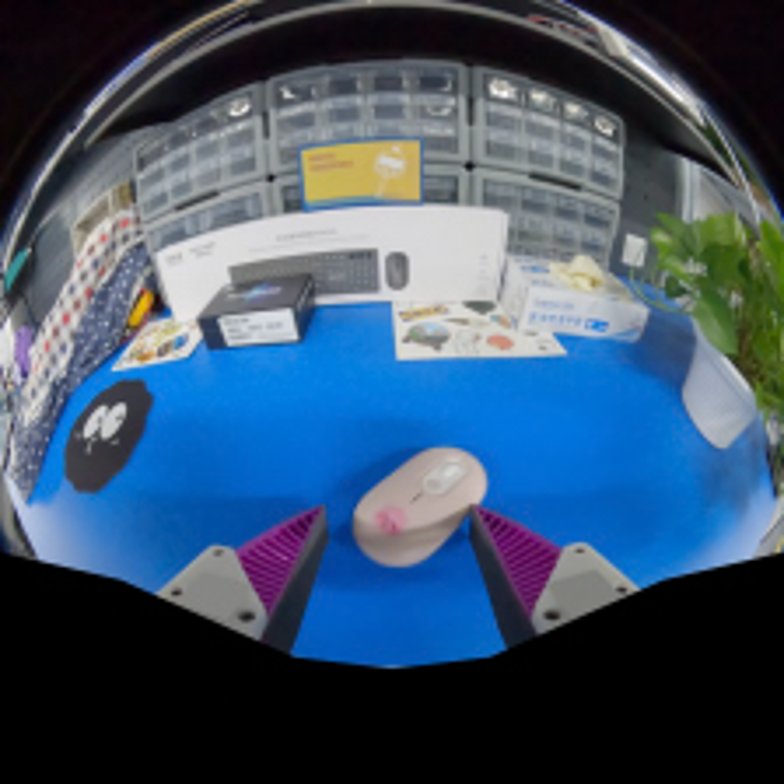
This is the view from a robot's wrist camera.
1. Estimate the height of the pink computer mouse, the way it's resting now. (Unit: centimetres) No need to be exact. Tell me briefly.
Its top is 3 centimeters up.
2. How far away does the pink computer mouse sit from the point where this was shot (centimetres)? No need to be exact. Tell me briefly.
17 centimeters, roughly.
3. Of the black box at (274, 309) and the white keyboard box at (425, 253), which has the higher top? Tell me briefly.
The white keyboard box is taller.
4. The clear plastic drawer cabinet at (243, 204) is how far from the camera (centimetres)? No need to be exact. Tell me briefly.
It's roughly 37 centimeters from the lens.
